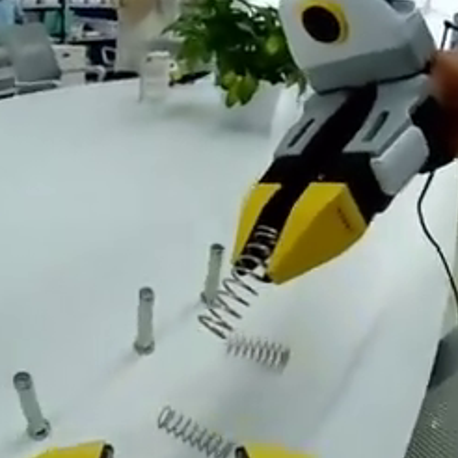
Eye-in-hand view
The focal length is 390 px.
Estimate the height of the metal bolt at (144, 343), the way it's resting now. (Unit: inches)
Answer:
2.2 inches
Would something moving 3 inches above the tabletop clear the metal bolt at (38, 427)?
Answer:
yes
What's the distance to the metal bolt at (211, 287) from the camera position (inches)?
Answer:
14.1 inches
